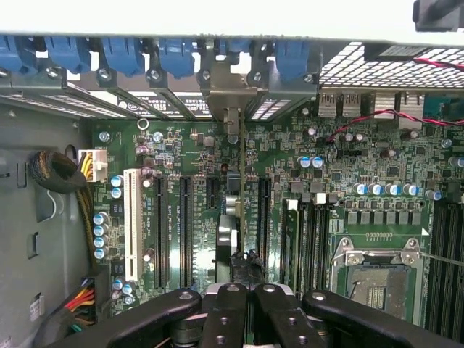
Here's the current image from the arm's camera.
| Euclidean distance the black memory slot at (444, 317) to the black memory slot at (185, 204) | 0.235 m |
